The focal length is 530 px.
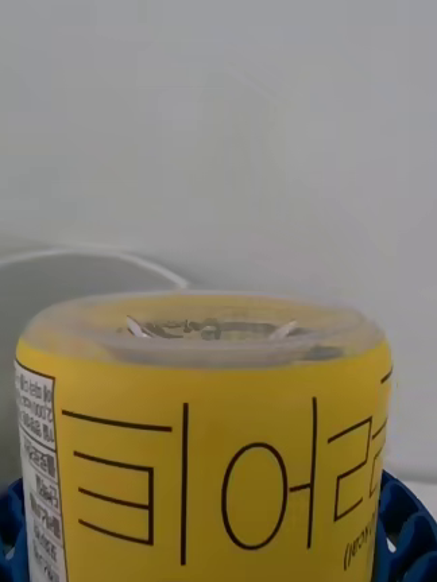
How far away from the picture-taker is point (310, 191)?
0.33m

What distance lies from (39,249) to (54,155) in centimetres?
8.0

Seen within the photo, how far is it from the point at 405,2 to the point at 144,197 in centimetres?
18.2

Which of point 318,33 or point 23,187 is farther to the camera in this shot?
point 23,187

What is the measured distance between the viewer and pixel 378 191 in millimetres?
329

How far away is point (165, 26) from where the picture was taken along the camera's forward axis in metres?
0.28

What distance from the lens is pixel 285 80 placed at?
29.2 cm

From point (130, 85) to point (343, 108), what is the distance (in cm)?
12.1

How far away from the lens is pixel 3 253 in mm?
387

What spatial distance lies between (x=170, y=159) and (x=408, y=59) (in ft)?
0.47

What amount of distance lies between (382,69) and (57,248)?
241mm

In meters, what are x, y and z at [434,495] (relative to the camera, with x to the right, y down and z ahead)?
(0.202, 0.191, 0.502)

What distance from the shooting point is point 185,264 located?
379mm

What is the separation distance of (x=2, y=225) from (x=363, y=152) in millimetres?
247

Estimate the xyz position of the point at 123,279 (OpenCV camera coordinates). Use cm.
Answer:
(-6.7, -0.8, 37.2)

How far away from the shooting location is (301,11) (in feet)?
0.88

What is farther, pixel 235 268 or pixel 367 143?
pixel 235 268

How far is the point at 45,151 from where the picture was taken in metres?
0.33

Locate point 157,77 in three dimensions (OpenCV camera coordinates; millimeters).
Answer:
(-35, -121, 296)

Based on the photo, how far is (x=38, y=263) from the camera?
37.1cm

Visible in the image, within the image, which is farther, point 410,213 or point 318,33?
point 410,213
